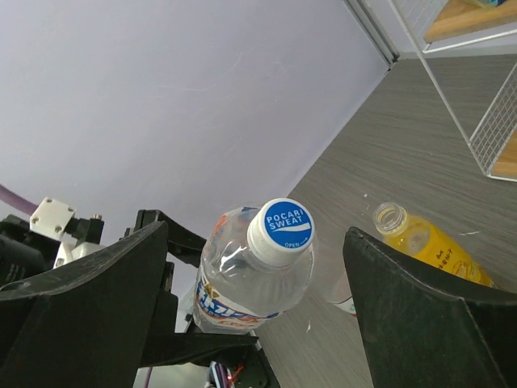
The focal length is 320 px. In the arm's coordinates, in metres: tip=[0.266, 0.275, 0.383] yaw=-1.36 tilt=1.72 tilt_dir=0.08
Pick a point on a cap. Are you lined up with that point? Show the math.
Cap: at (280, 230)
Spot straight below the gripper: (256, 234)
Error right in the picture ≈ 0.009 m
Error up in the picture ≈ 0.000 m
Picture right, in the arm's axes = (cos(yaw), sin(yaw)) = (cos(-1.36), sin(-1.36)) = (0.209, -0.978)
Picture up, in the arm's axes = (-sin(yaw), cos(yaw)) = (0.978, 0.209)
Move = error right · picture right + error up · picture up = 0.009 · (0.209, -0.978) + 0.000 · (0.978, 0.209) = (0.002, -0.009) m
New position = tip + move = (0.266, 0.275) + (0.002, -0.009) = (0.268, 0.266) m
Length of the move = √(0.002² + (-0.009)²) = 0.009 m
Lined up (within 0.02 m)? 0.009 < 0.02, so yes
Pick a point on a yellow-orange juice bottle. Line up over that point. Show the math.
Yellow-orange juice bottle: at (406, 232)
Spot straight below the gripper: (256, 234)
Error right in the picture ≈ 0.033 m
Error up in the picture ≈ 0.098 m
Picture right, in the arm's axes = (cos(yaw), sin(yaw)) = (cos(-1.36), sin(-1.36)) = (0.209, -0.978)
Picture up, in the arm's axes = (-sin(yaw), cos(yaw)) = (0.978, 0.209)
Move = error right · picture right + error up · picture up = 0.033 · (0.209, -0.978) + 0.098 · (0.978, 0.209) = (0.103, -0.012) m
New position = tip + move = (0.266, 0.275) + (0.103, -0.012) = (0.369, 0.263) m
Length of the move = √(0.103² + (-0.012)²) = 0.104 m
Lined up before moving (within 0.02 m)? 0.104 ≥ 0.02, so no
